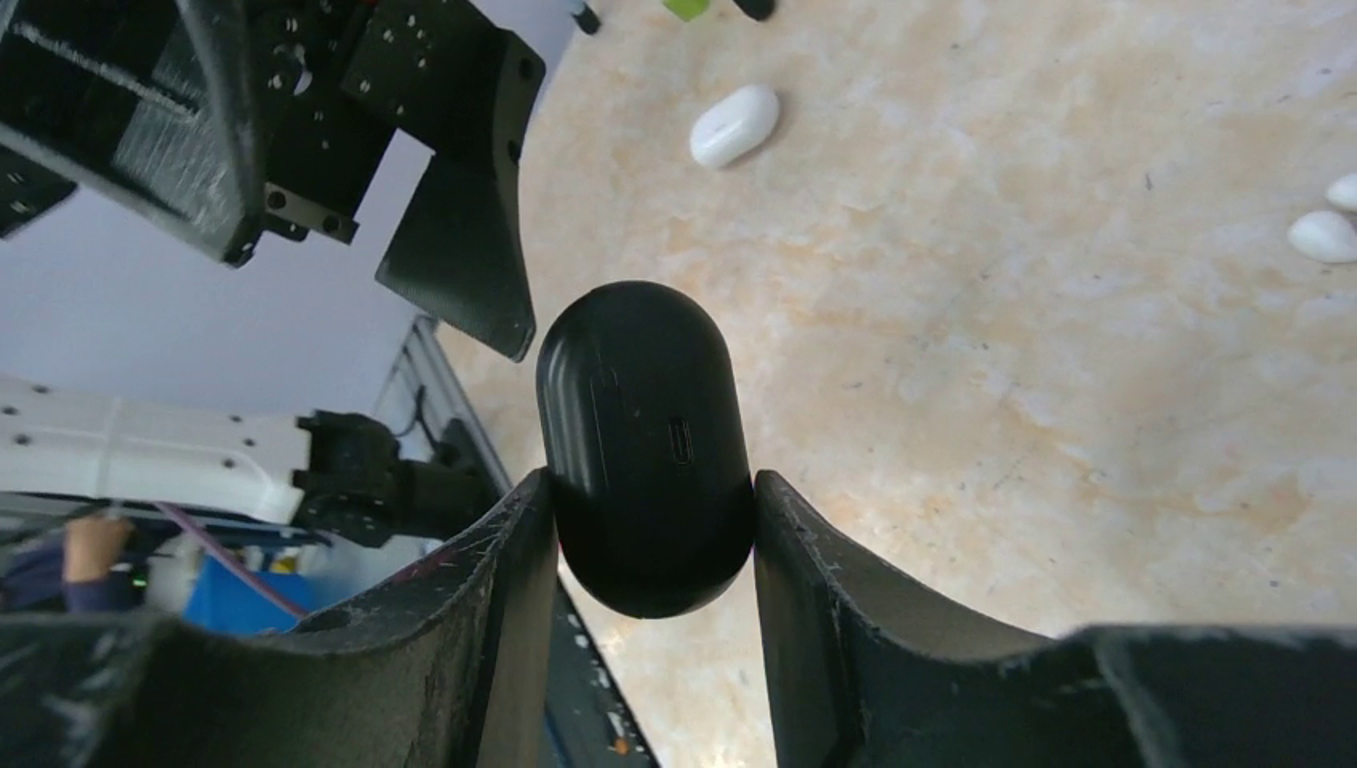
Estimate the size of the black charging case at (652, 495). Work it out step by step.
Real size ≈ 6.4 cm
Endpoints: (619, 284), (671, 614)
Apparent size = sqrt((671 - 619)^2 + (614 - 284)^2) = 334 px
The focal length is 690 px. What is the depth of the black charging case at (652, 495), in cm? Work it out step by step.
Depth = focal length * real size / apparent size = 690 * 6.4 / 334 = 13.2 cm
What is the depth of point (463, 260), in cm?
22.8
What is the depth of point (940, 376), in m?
0.309
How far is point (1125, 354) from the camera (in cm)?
25.6
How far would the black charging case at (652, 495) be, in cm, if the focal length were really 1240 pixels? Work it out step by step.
Depth = focal length * real size / apparent size = 1240 * 6.4 / 334 = 23.8 cm
